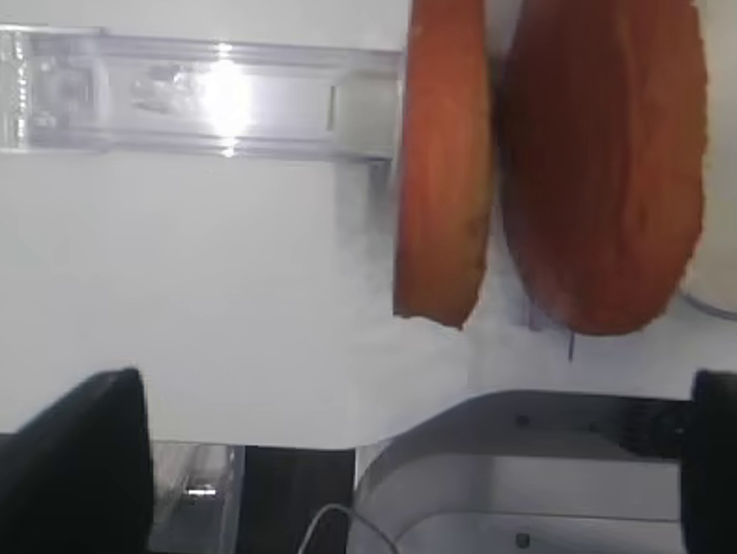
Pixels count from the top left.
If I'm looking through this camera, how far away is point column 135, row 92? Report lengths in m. Looks like 0.274 m.
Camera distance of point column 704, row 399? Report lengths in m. 0.110 m from the camera.
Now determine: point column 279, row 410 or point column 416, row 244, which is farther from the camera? point column 279, row 410
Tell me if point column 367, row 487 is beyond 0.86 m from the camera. No
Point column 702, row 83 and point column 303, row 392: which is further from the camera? I think point column 303, row 392.
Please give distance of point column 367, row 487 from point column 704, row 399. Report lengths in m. That's roughly 0.500 m.
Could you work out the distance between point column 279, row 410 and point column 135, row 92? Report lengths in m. Looks like 0.109 m.
